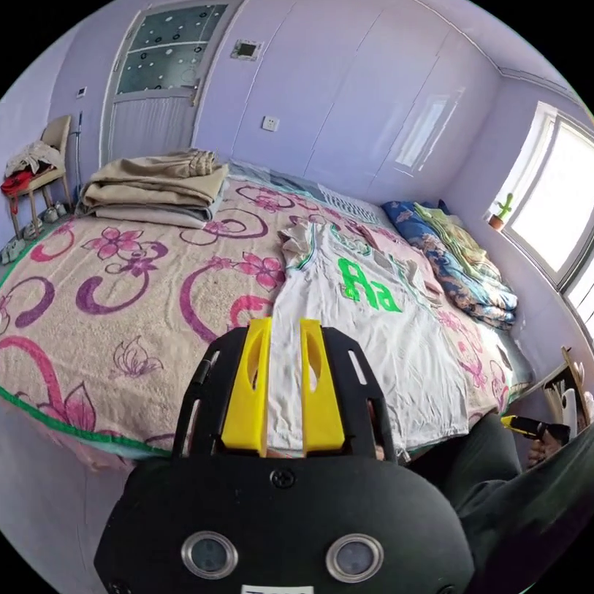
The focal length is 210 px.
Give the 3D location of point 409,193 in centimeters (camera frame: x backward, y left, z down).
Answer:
(-184.4, -117.1, -110.0)

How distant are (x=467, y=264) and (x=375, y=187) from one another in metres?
1.19

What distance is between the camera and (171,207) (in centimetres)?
49.6

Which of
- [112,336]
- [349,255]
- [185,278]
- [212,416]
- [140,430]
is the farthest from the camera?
[349,255]

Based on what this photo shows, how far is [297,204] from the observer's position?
3.372 feet

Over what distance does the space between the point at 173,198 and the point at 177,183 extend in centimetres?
4.4

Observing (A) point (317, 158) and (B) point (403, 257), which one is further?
(A) point (317, 158)

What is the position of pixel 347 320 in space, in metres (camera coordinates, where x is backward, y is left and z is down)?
(-0.497, -0.125, 0.056)

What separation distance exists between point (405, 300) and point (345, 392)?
73.6cm

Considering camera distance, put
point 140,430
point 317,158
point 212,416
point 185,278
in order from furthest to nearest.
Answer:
point 317,158 > point 185,278 > point 140,430 > point 212,416

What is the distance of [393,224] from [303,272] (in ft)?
4.78

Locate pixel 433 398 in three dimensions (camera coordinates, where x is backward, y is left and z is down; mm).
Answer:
(-401, -342, 239)

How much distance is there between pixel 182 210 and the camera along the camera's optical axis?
51.3 centimetres

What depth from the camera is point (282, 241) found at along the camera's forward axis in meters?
0.69

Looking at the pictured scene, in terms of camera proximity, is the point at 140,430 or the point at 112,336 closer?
the point at 140,430

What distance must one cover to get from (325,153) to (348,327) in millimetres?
1741

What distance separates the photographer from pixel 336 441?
5.7 cm

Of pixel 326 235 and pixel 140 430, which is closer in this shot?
pixel 140 430

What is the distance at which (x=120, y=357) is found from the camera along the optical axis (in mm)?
223

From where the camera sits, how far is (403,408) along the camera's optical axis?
1.202 feet

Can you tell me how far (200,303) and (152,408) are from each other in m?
0.21

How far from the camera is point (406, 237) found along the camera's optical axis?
142.3cm

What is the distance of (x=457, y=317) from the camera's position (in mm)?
840
